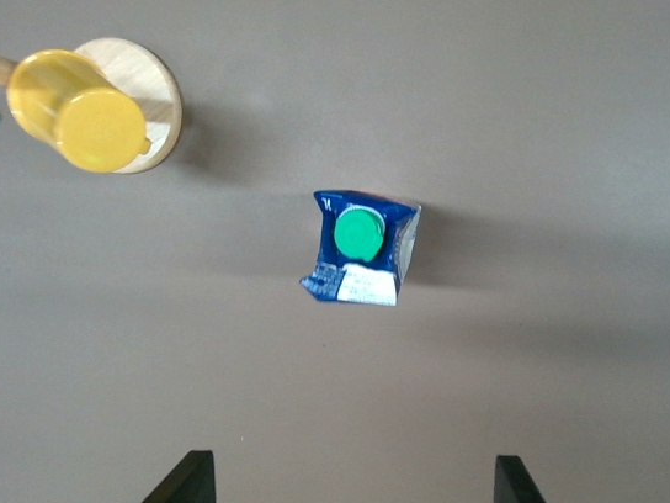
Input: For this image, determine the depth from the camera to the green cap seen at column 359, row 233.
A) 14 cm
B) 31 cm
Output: B
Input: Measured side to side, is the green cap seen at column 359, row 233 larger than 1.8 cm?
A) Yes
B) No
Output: A
